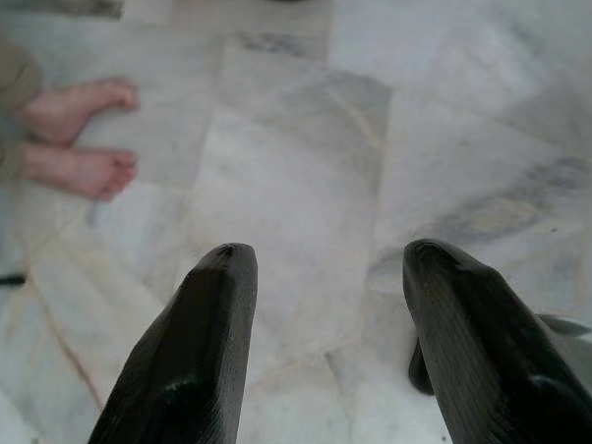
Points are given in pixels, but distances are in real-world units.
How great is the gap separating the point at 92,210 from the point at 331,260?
482 mm

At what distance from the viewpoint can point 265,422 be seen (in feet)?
2.082

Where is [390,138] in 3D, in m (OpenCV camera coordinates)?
(0.164, -0.144, 0.695)

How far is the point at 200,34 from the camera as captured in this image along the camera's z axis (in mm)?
840

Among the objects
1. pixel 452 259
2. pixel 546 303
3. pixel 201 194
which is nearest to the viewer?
pixel 452 259

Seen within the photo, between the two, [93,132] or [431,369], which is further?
[93,132]

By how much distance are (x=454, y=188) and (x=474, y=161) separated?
0.056 m

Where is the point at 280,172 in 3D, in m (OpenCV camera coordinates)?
(-0.028, -0.089, 0.723)

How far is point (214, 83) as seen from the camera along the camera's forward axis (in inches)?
31.63

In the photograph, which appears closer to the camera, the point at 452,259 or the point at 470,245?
the point at 452,259

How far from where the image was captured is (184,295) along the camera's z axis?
2.79 inches

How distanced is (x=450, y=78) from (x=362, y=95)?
6.14 inches

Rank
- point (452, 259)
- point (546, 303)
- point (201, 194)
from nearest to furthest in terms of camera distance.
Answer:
1. point (452, 259)
2. point (546, 303)
3. point (201, 194)

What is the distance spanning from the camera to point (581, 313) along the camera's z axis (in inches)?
23.39

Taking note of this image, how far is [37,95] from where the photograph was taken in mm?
766

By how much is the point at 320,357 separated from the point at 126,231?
43.0 cm

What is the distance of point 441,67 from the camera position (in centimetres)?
70.9

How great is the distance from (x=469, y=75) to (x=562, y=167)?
0.719 ft

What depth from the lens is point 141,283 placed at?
73.6 cm

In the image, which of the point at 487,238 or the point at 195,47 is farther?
the point at 195,47

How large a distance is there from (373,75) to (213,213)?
383 mm

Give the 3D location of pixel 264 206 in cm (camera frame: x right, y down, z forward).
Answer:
(-5.7, -2.7, 71.7)

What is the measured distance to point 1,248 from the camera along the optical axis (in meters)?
0.825
